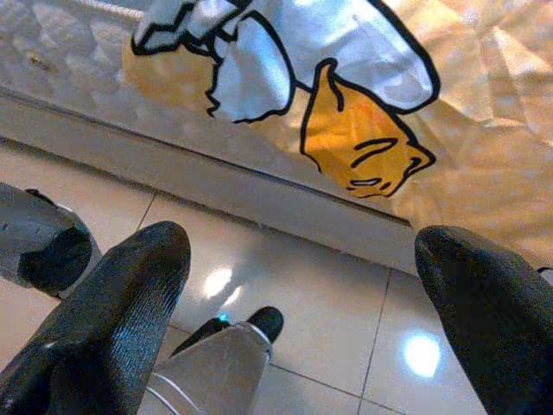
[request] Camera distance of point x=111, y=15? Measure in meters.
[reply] 0.332 m
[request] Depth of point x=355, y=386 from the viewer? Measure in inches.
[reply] 25.6 in
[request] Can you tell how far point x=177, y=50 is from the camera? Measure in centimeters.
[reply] 29.8 cm
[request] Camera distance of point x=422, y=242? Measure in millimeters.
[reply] 99 mm
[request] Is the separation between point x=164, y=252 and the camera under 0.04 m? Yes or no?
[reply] no
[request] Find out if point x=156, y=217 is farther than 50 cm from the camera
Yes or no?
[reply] yes
